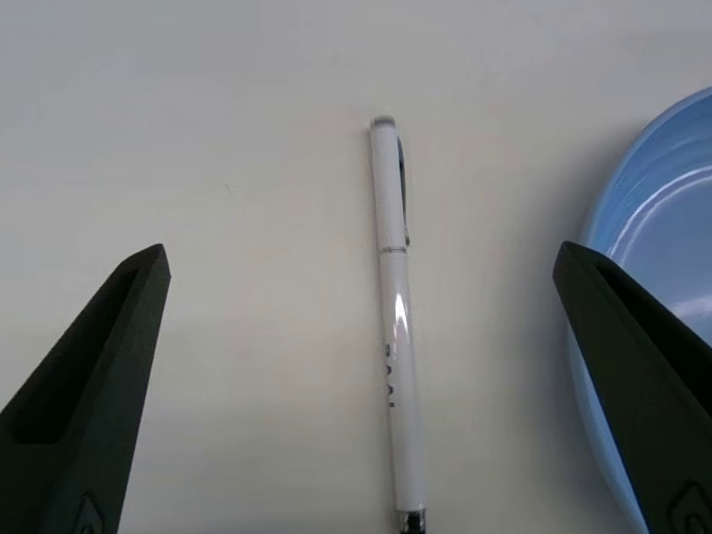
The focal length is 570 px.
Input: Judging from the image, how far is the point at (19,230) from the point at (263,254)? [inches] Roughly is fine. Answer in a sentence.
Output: It's about 3 inches.
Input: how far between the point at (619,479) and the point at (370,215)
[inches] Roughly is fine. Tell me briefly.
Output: Roughly 4 inches in a straight line.
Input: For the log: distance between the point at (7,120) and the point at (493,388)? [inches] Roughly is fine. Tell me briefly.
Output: Roughly 7 inches.
